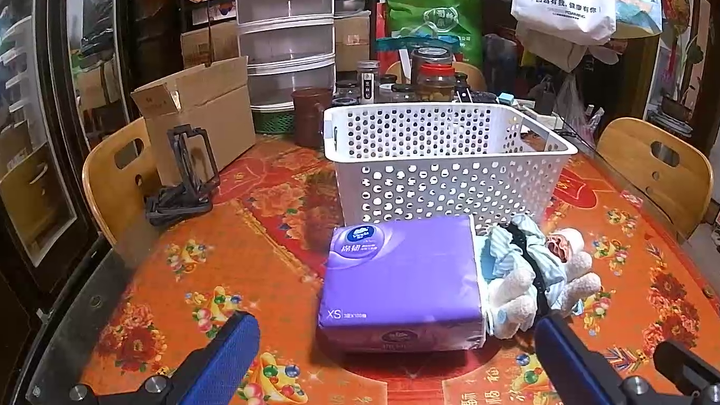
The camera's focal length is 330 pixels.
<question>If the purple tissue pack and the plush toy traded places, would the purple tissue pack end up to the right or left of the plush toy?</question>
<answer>right</answer>
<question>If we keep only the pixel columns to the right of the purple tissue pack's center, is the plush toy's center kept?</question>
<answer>yes</answer>
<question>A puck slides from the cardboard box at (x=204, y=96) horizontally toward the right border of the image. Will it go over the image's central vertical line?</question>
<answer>yes</answer>
